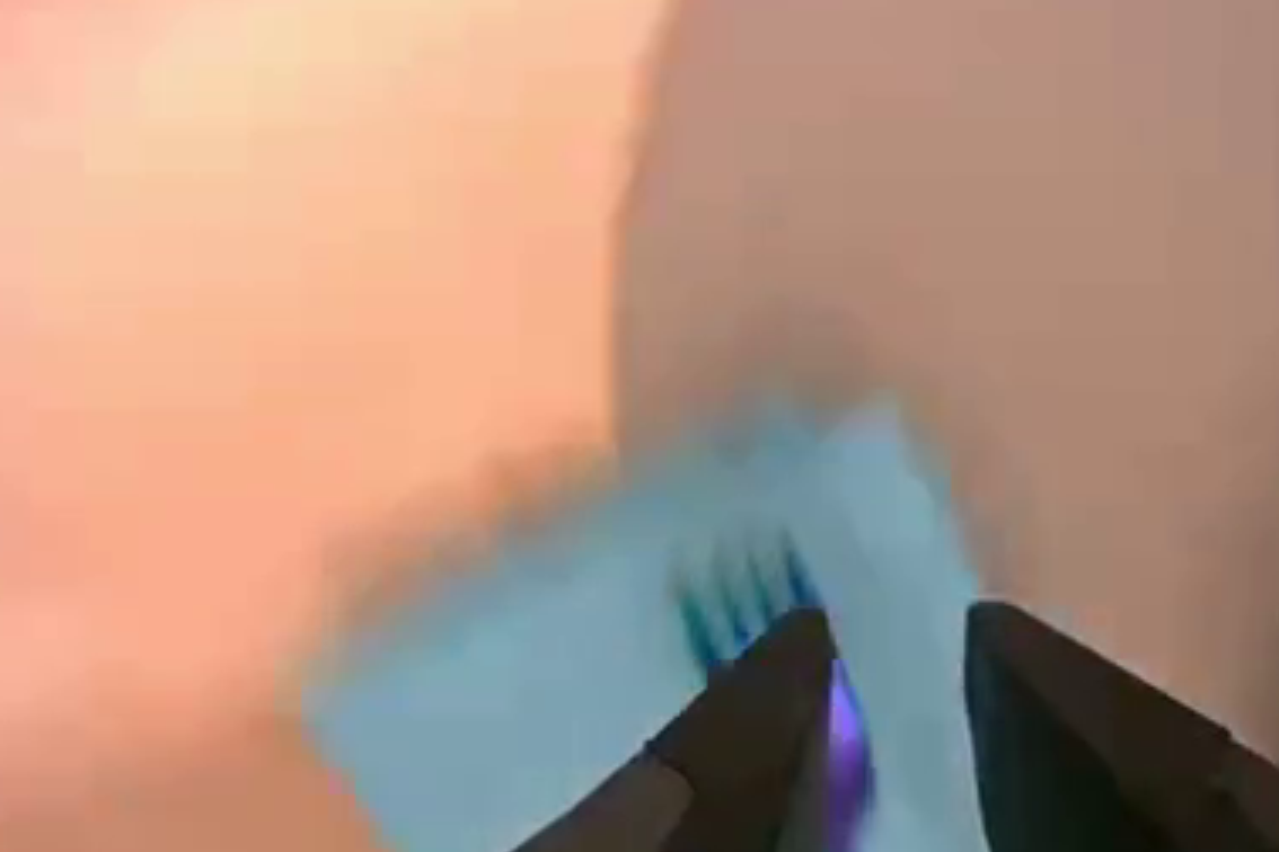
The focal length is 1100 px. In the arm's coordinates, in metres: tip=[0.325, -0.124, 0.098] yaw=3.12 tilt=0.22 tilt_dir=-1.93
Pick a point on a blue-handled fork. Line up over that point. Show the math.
Blue-handled fork: at (746, 600)
Where the gripper would land: (824, 513)
Error right in the picture ≈ -0.014 m
Error up in the picture ≈ -0.015 m
Picture right, in the arm's axes = (cos(yaw), sin(yaw)) = (cos(3.12), sin(3.12)) = (-1.000, 0.022)
Picture up, in the arm's axes = (-sin(yaw), cos(yaw)) = (-0.022, -1.000)
Move = error right × picture right + error up × picture up = -0.014 × (-1.000, 0.022) + (-0.015) × (-0.022, -1.000) = (0.014, 0.015) m
New position = tip + move = (0.325, -0.124) + (0.014, 0.015) = (0.339, -0.109) m
Distance to move = √(0.014² + 0.015²) = 0.021 m
Lined up before the move (within 0.02 m)? 0.021 ≥ 0.02, so no
